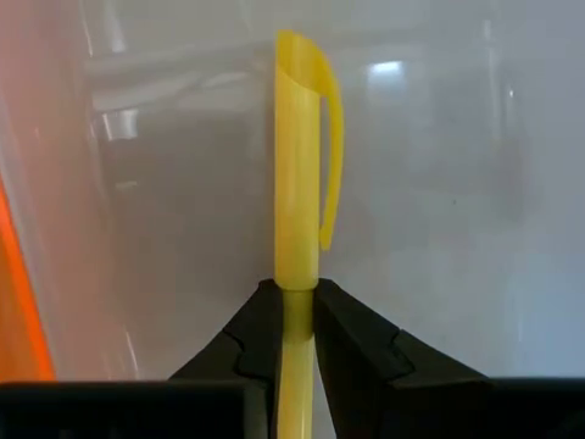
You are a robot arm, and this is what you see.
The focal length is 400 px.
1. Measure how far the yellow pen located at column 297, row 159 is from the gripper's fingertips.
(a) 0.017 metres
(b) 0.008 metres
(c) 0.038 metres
(c) 0.038 metres
